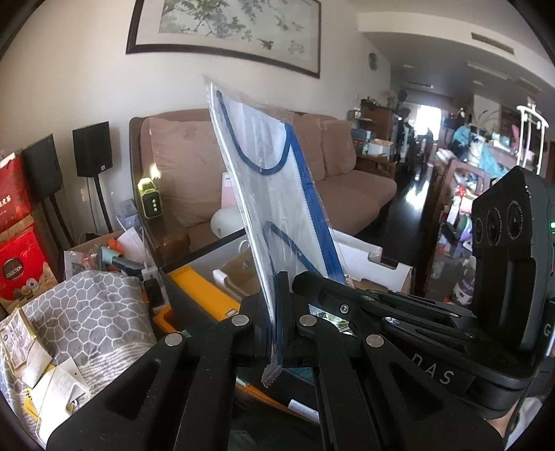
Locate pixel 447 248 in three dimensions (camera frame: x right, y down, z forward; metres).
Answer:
(0.888, 0.131, 0.843)

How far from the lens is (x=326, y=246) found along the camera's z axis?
0.469 feet

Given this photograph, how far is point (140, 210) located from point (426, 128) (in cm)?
442.5

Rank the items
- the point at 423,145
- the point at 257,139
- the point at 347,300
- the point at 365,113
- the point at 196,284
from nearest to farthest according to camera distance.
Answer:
the point at 347,300 → the point at 257,139 → the point at 196,284 → the point at 365,113 → the point at 423,145

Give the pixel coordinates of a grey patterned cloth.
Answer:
(86,312)

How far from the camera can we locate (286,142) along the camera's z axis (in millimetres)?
180

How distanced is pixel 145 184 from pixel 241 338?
2.287 ft

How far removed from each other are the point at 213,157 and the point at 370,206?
964 mm

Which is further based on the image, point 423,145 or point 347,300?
point 423,145

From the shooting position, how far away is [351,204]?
118.1 cm

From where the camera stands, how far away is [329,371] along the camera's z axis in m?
0.053

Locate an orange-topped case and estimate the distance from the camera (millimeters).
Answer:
(204, 294), 258 millimeters

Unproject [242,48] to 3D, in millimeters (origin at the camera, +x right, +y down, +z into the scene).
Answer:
(-223, -1185, 1088)

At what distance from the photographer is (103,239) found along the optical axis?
2.128ft

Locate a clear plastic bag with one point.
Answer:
[270,194]

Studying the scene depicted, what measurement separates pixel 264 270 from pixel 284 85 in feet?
5.826

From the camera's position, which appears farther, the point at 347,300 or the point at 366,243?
the point at 366,243

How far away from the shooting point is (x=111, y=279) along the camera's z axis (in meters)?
0.332

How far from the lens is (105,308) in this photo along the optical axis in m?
0.261

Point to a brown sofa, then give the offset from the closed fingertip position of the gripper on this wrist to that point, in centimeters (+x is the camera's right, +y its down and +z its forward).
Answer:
[347, 194], offset (45.4, -21.6, 116.5)

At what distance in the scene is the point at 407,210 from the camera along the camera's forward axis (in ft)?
7.628
